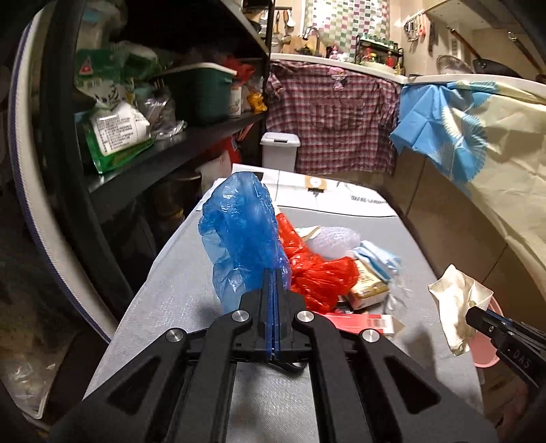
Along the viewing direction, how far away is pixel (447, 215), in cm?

That's 59.7 cm.

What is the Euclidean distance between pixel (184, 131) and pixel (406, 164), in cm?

~106.7 cm

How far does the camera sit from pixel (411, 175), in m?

It's about 0.896 m away.

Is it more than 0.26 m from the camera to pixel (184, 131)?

Yes.

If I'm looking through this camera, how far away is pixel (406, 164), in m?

0.940 m or so.

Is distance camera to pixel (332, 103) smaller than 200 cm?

Yes.

